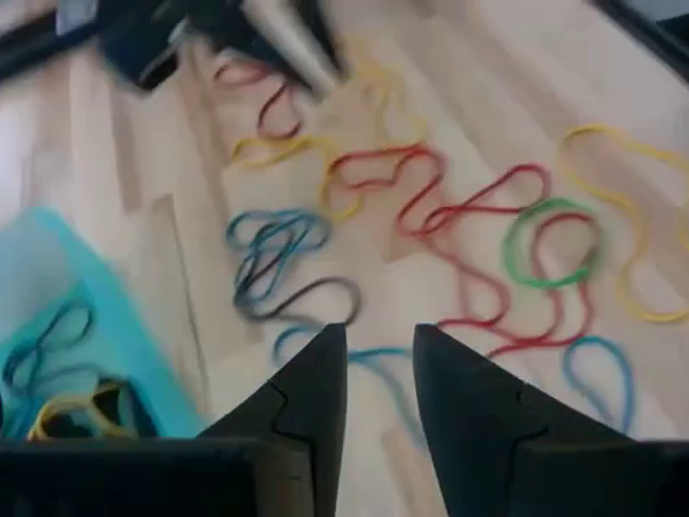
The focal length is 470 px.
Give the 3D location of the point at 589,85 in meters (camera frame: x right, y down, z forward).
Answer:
(0.170, -0.120, 0.323)

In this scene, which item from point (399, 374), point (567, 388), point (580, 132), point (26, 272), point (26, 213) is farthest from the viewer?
point (26, 213)

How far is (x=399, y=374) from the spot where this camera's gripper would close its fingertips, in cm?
16.0

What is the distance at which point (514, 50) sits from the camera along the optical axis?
35.5 cm

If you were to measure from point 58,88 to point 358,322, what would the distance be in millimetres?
442

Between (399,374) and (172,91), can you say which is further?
(172,91)

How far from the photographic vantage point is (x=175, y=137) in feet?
1.334

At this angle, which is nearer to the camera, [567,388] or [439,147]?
[567,388]

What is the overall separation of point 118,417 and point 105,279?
0.115 meters

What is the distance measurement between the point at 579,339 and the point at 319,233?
0.171m

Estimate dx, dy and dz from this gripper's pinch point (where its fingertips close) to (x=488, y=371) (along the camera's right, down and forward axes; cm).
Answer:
(1.6, -0.1, -2.9)

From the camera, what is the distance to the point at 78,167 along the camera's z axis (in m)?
0.422

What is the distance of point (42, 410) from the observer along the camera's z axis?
27.9cm

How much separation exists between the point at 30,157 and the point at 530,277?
46.4cm

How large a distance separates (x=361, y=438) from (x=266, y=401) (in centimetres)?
19.8

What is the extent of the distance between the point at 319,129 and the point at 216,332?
0.175m

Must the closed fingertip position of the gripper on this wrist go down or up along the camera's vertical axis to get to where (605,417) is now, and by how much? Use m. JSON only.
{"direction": "down", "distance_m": 0.057}

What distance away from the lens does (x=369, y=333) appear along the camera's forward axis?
0.277 m

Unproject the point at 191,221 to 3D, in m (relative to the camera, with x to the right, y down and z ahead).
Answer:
(-0.117, -0.028, 0.355)

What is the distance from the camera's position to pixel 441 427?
86 mm

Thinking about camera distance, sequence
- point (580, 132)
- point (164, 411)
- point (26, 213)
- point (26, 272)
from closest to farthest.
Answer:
point (164, 411), point (580, 132), point (26, 272), point (26, 213)

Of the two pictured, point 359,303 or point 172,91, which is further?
point 172,91

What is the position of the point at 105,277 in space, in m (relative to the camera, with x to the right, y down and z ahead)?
(-0.182, 0.015, 0.349)

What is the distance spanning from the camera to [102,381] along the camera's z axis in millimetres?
287

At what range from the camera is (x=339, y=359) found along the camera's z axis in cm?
8.5

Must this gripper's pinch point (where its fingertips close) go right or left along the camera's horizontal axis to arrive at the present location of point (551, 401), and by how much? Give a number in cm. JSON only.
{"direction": "right", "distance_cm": 2.2}

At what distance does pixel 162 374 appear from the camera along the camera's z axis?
0.298 meters
